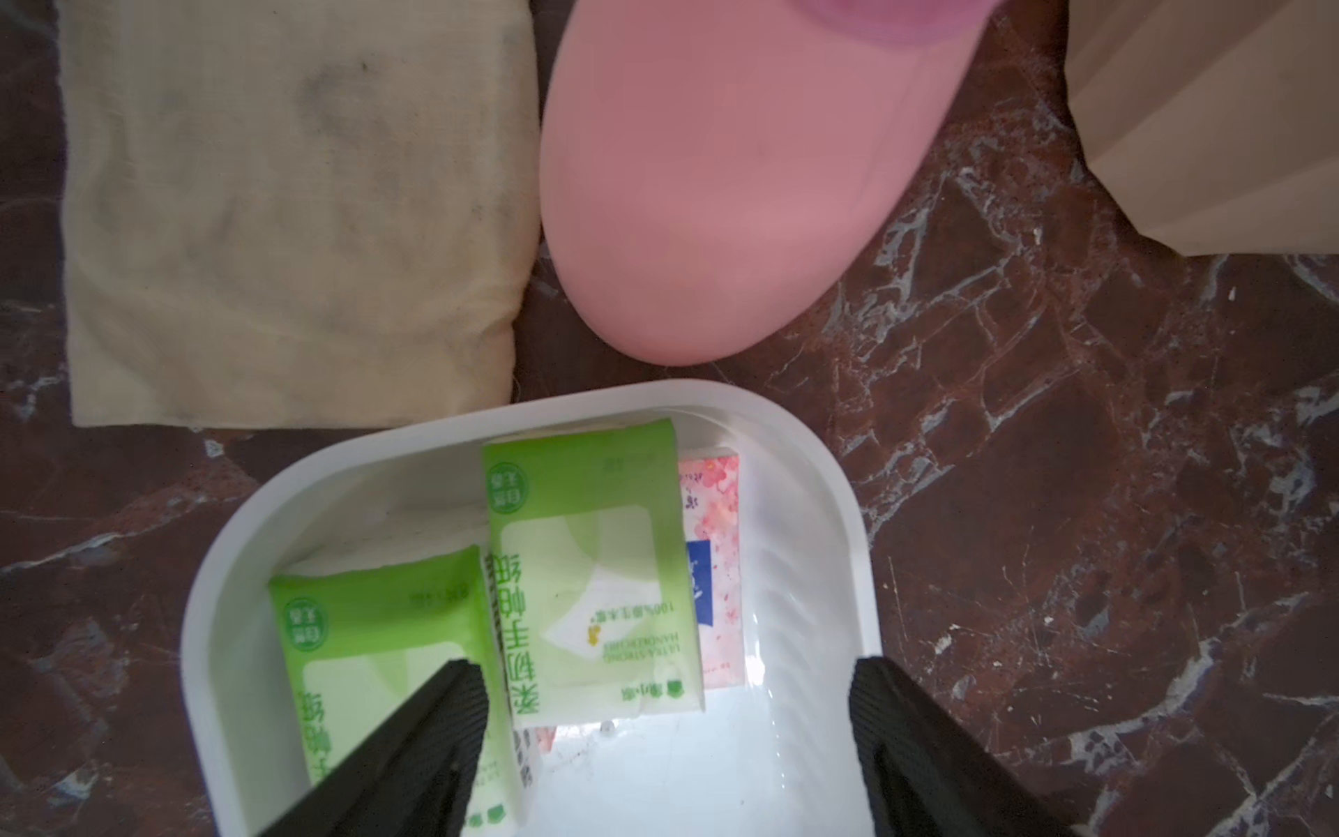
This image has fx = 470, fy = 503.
with the white storage box located at [750, 765] as reference, is the green packet located at [588, 568] up or down in the image
(A) down
(B) up
=> B
Does the green packet located at [588, 568] exceed the width that fits between gripper fingers opened to 3 centimetres?
(A) No
(B) Yes
=> B
If a person carried the green packet located at [588, 568] to the white storage box located at [750, 765], would they be moving it farther from the camera or closer to the camera?
(A) closer
(B) farther
=> B
